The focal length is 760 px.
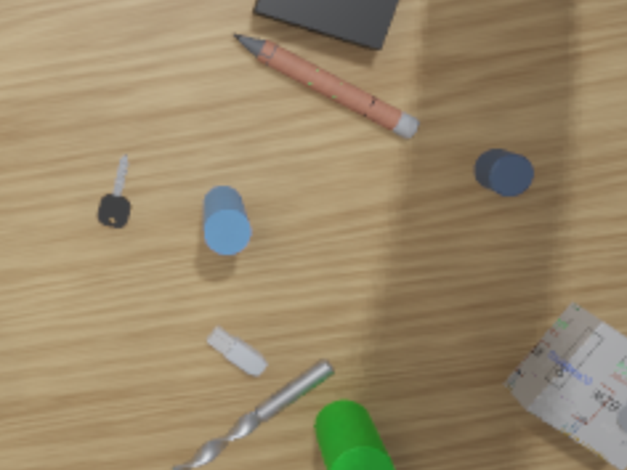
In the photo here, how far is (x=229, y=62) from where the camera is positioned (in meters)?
0.450

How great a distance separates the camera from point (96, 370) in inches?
19.00

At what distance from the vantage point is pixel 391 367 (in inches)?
20.18

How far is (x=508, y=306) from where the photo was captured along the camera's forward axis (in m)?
0.514

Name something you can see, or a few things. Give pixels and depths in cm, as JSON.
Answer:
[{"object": "marker", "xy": [330, 86], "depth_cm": 45.0}, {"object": "cylinder", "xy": [224, 221], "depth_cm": 39.9}, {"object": "key", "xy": [115, 200], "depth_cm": 45.4}, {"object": "plug", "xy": [237, 351], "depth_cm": 48.0}]

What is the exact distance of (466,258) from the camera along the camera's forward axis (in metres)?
0.502
